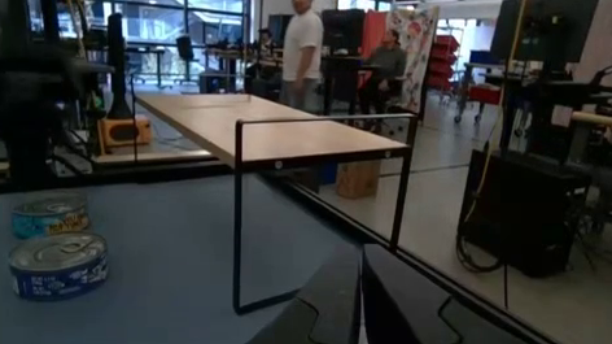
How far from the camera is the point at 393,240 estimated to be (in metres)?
0.498

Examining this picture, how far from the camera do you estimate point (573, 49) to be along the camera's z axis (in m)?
2.554

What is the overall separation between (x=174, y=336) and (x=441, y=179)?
3.638m

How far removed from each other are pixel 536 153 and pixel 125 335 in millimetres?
2881

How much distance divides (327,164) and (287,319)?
1.075 feet

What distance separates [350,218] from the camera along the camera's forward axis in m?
0.590

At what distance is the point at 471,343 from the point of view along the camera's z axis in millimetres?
57

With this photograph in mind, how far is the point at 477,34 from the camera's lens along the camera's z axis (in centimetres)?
455.8

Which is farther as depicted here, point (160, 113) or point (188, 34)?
point (188, 34)

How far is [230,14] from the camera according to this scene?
4.312 metres

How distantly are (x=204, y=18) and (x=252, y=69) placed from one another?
67.9 centimetres

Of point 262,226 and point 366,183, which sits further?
point 366,183

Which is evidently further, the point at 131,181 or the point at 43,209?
the point at 131,181

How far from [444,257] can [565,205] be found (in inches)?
26.23

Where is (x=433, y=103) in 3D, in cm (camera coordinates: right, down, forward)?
(150.6, -80.5, 495.9)

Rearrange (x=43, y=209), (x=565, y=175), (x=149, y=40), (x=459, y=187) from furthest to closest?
(x=149, y=40) > (x=459, y=187) > (x=565, y=175) > (x=43, y=209)

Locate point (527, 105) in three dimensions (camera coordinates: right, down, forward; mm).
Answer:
(1536, -458, 2897)

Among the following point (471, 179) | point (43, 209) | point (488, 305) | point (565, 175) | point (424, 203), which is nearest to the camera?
point (488, 305)

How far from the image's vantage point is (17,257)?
0.399 metres

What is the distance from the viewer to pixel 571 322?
1.782 meters

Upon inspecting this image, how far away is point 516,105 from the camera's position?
9.490 ft

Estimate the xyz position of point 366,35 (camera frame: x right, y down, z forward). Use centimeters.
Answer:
(60.2, -135.0, 423.4)

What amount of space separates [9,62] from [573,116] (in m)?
2.725
